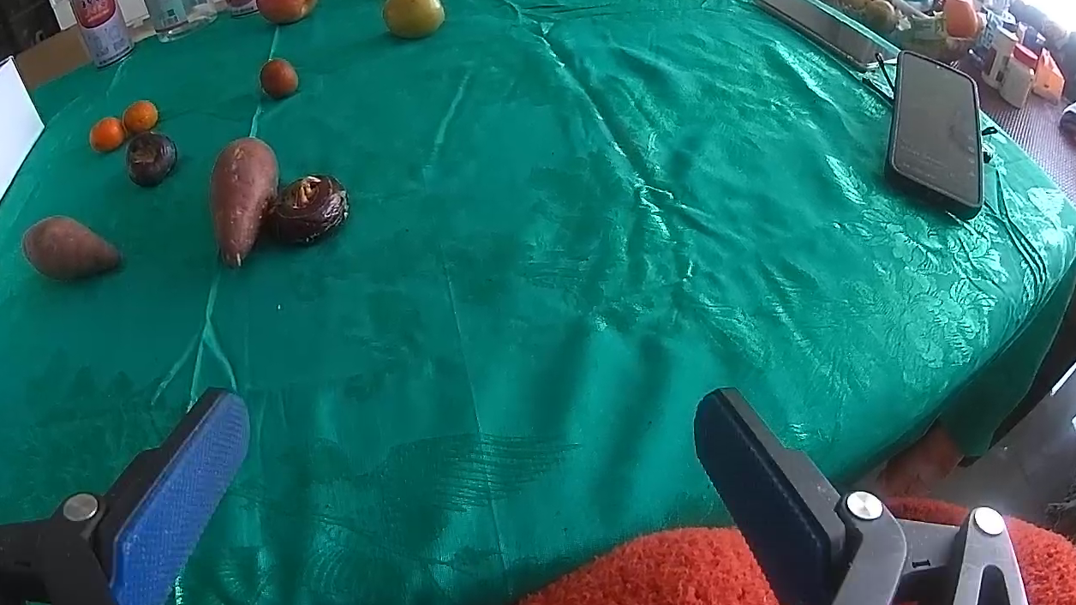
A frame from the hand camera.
> Which is closer: the dark brown wrinkled fruit near (306, 212), the phone near (796, 12)? Answer in a sentence.
The dark brown wrinkled fruit is closest.
> Wider than 1 inch? I mean the dark brown wrinkled fruit near (306, 212).
Yep.
> Camera-to-sweet potato near (244, 182) range? Tell me briefly.
About 10.4 inches.
